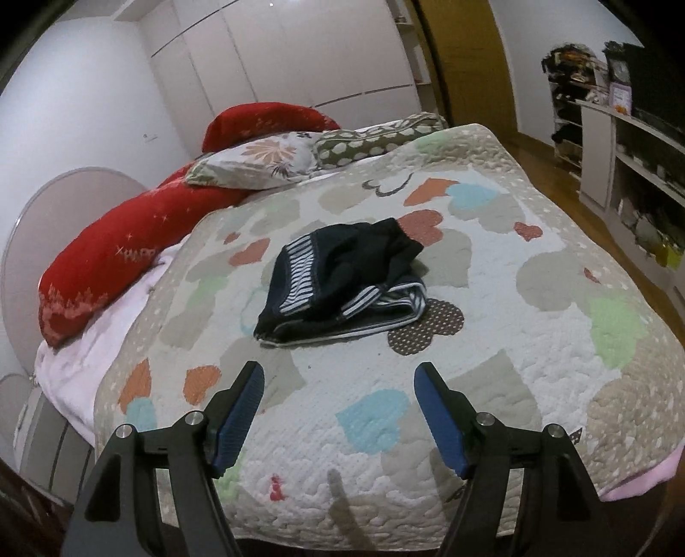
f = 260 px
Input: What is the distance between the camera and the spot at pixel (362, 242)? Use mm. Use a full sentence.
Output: In camera coordinates, the spot at pixel (362, 242) has a depth of 273 millimetres.
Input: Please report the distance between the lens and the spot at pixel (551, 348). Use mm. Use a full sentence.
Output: From the lens, the spot at pixel (551, 348) is about 169 millimetres away.
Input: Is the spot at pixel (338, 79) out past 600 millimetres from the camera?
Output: yes
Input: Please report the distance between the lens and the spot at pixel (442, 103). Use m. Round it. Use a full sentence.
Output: Along the camera's viewing axis, the spot at pixel (442, 103) is 2.01 metres out.
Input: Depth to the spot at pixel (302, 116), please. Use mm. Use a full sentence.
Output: Looking through the camera, the spot at pixel (302, 116) is about 855 millimetres away.
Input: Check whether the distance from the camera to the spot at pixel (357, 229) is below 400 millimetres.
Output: yes
